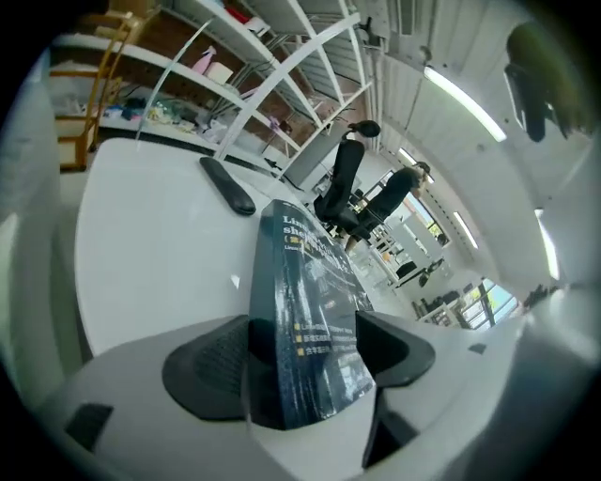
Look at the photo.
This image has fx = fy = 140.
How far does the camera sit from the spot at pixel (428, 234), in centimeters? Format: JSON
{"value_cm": 79.7}
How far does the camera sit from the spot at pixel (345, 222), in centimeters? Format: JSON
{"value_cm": 117.3}
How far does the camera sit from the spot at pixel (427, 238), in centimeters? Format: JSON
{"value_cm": 80.0}
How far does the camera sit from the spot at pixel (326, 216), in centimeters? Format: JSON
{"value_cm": 121.7}
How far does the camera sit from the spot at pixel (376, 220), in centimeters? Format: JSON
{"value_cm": 108.6}
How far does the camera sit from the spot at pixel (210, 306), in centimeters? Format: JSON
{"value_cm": 9.9}
